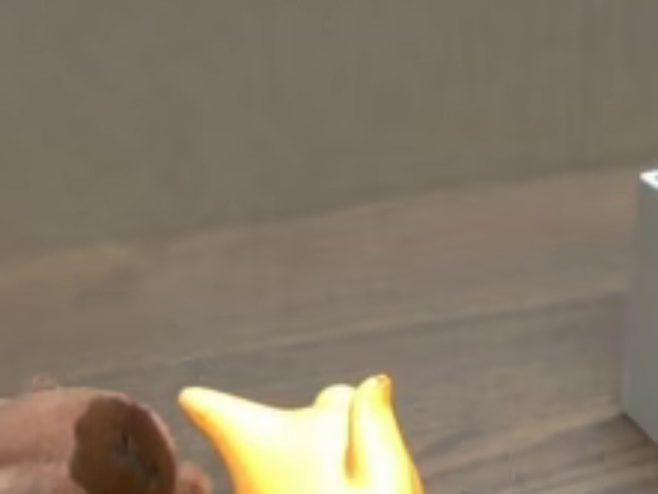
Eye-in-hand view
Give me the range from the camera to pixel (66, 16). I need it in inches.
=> 21.5in
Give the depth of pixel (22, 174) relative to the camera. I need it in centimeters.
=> 58.2cm
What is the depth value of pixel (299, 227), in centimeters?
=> 59.9cm
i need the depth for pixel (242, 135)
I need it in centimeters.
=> 59.2cm
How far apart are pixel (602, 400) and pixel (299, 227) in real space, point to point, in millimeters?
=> 243mm
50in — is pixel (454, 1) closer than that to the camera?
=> yes
